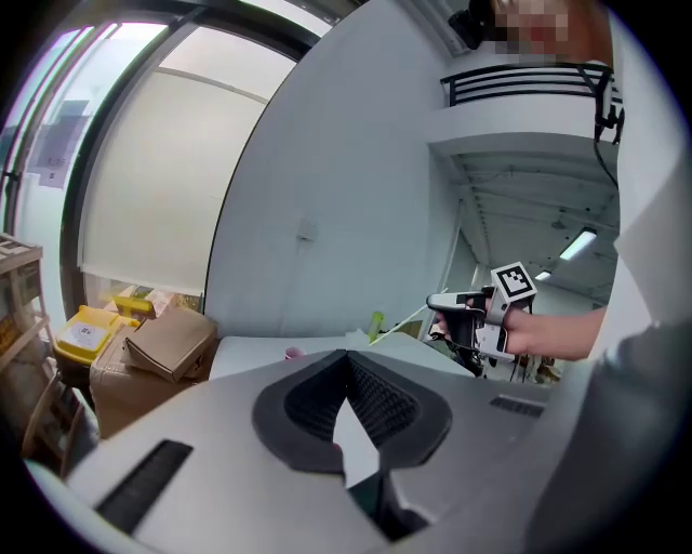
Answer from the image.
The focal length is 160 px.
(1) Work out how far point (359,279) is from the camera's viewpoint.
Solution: Approximately 100 cm.
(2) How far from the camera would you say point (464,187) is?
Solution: Close to 163 cm.
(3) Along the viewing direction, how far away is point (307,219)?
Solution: Around 70 cm.
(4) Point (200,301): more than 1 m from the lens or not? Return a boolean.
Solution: False
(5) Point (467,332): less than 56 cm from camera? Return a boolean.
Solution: True
